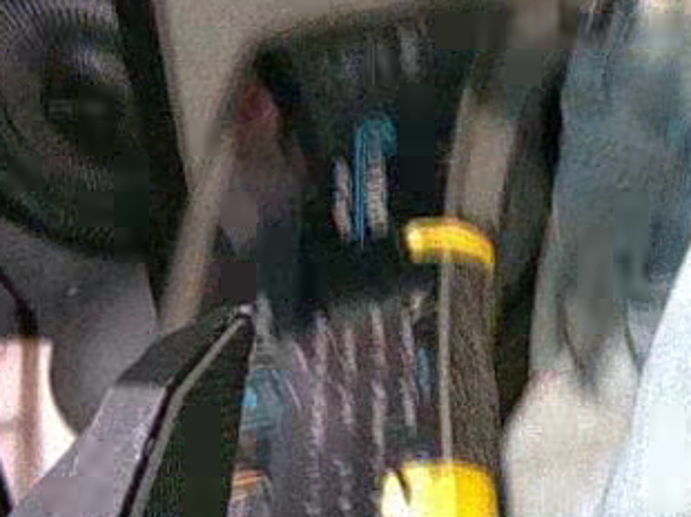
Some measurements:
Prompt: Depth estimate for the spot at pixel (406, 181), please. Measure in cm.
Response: 31.4 cm

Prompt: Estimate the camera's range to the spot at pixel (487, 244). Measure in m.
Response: 0.308 m

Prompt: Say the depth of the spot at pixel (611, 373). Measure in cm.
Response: 30.0 cm

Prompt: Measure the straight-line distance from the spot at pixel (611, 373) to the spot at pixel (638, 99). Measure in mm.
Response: 95 mm

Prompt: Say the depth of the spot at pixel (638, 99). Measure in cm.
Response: 30.6 cm

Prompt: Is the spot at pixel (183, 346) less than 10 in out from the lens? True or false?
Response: True

